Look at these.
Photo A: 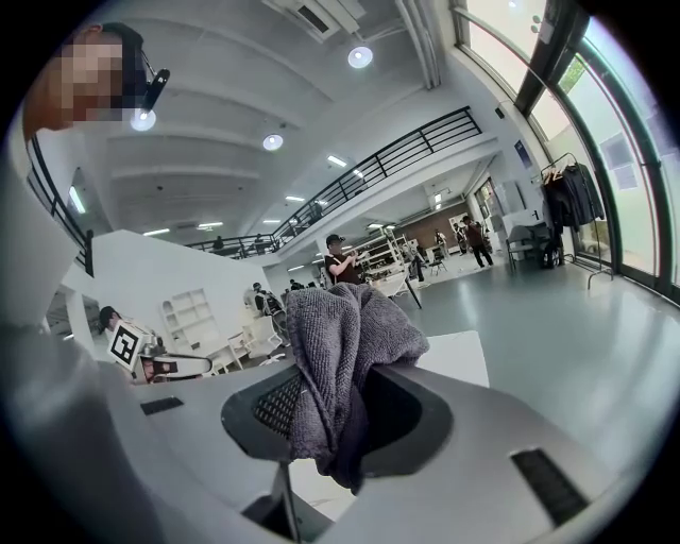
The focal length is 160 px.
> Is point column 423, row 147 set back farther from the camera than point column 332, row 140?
no
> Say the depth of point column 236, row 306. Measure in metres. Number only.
3.32
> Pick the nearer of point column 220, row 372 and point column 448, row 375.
point column 448, row 375
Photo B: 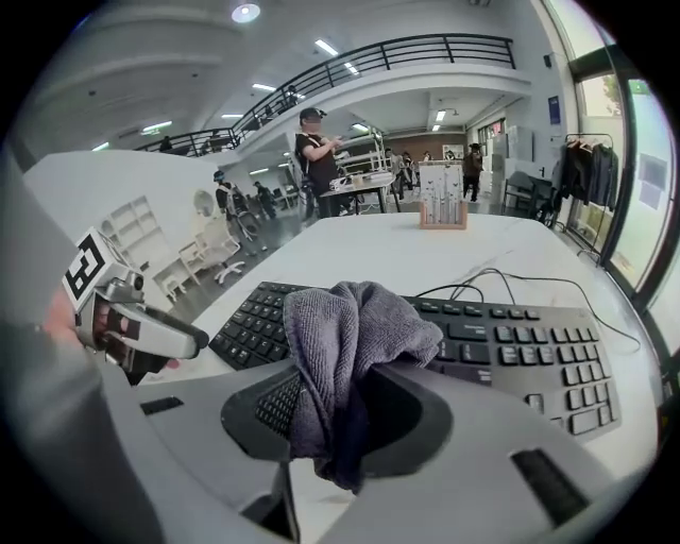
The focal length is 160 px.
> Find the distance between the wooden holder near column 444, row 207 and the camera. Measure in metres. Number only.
0.29
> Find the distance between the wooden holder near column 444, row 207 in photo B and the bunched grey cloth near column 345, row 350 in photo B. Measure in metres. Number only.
0.35
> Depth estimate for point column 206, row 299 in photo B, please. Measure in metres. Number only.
1.80
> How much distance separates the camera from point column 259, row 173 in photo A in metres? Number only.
5.11
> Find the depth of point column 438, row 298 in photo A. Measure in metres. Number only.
2.82
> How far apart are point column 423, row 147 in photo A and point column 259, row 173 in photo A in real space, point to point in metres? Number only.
5.59
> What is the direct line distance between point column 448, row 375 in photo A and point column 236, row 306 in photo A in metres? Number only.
4.05
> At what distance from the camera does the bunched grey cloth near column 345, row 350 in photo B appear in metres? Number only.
0.07
